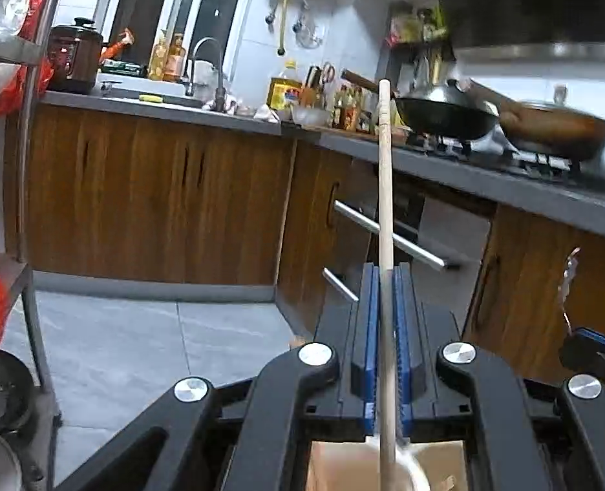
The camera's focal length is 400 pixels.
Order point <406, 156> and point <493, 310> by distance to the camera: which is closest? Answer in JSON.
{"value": "point <493, 310>"}
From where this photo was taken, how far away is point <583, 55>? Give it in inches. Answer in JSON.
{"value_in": 34.0}
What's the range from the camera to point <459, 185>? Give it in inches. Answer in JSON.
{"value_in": 27.1}
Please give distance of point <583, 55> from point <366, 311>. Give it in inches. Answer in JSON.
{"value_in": 49.2}
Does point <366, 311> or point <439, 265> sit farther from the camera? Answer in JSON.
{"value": "point <439, 265>"}
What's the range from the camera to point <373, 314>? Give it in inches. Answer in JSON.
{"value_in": 3.8}
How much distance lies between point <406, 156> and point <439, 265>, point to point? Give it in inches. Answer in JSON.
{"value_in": 10.6}
